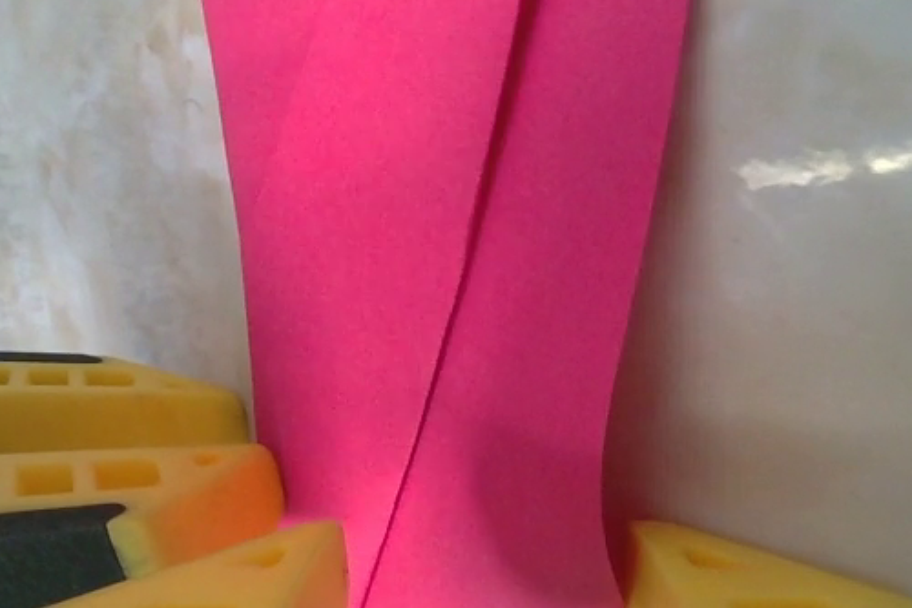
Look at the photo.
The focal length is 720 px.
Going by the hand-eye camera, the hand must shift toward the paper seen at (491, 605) down.
